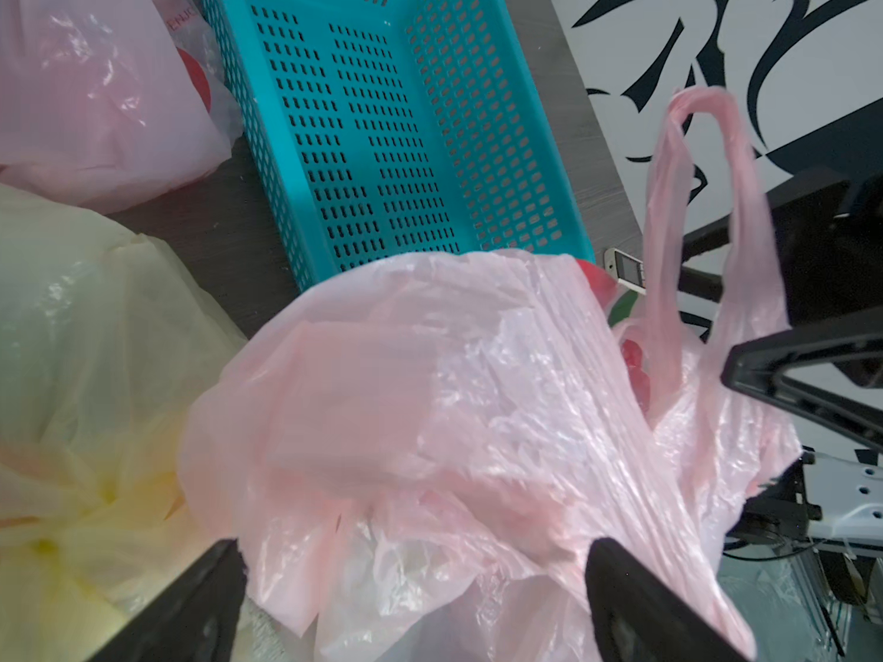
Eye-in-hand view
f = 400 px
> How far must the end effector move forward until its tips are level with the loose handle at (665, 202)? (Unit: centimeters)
11.8
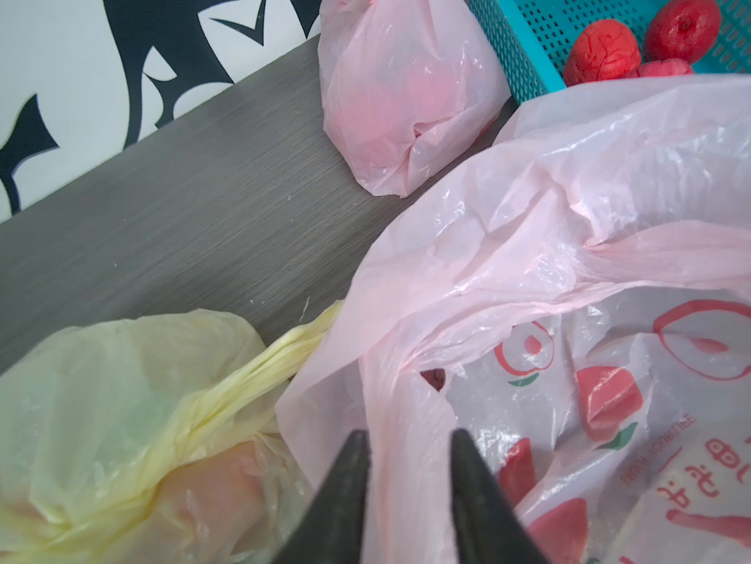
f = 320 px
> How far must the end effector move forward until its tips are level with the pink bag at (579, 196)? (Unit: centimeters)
8.0
